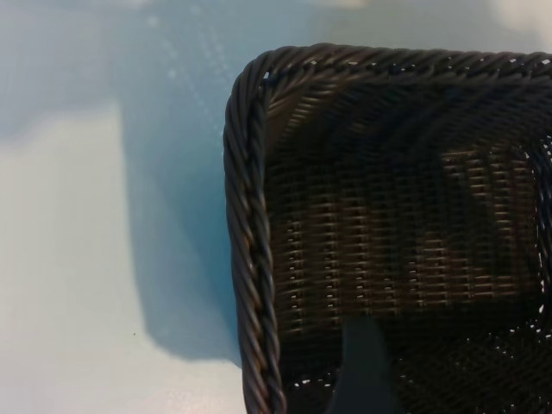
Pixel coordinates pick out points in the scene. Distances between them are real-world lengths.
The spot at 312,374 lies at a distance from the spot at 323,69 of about 14.0 cm.
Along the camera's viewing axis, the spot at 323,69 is 15.5 cm out.
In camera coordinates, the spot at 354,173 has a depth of 21.6 cm.
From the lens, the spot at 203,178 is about 20.2 cm away.
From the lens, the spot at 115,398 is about 19.0 cm away.
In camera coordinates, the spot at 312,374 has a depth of 21.2 cm.
